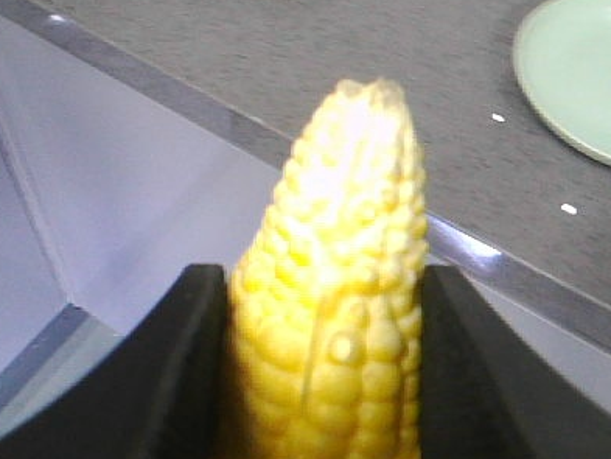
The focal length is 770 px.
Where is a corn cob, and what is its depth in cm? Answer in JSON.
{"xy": [316, 448], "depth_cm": 10.0}
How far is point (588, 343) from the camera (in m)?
0.533
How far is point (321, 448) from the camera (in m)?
0.101
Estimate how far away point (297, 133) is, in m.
0.574
